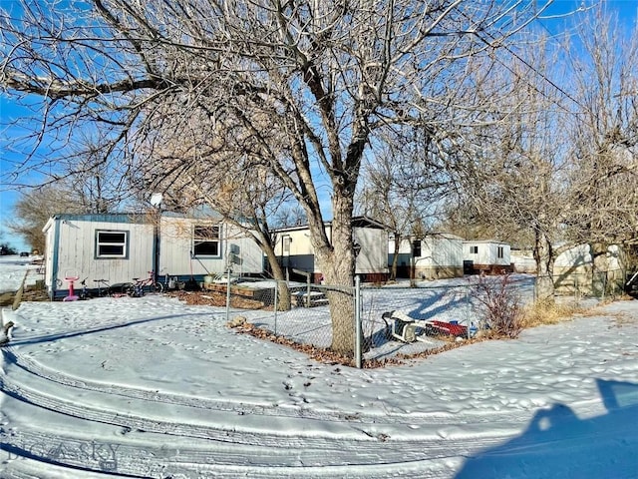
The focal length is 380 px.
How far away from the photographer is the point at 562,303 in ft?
38.4

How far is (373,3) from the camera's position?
4031 millimetres

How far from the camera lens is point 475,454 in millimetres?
2875

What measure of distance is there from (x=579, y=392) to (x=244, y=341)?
5035 mm

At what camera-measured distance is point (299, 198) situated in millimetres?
6152

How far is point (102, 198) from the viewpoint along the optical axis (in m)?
5.84

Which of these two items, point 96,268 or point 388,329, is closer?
point 388,329

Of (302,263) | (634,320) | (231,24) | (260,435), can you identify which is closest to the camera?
(260,435)

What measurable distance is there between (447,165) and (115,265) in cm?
1264

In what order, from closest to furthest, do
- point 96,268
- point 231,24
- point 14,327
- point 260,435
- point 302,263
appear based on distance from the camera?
1. point 260,435
2. point 231,24
3. point 14,327
4. point 96,268
5. point 302,263

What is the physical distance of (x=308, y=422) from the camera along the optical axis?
3459mm

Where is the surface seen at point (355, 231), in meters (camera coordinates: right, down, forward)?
(1.93, -0.45, 20.08)

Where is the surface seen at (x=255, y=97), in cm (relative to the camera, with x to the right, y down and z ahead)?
(-84, -189, 505)

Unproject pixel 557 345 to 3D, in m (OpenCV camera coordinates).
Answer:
(4.16, 1.85, 6.59)

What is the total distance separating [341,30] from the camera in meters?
4.59

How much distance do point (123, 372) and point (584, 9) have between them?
6431mm

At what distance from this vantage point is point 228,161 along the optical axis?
5.97 m

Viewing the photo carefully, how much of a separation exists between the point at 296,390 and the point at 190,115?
142 inches

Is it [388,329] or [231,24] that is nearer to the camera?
[231,24]

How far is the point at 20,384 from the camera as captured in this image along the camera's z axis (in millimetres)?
4359

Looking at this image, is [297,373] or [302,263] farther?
[302,263]

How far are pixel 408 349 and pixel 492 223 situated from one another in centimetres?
298

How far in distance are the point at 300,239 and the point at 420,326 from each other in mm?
12945
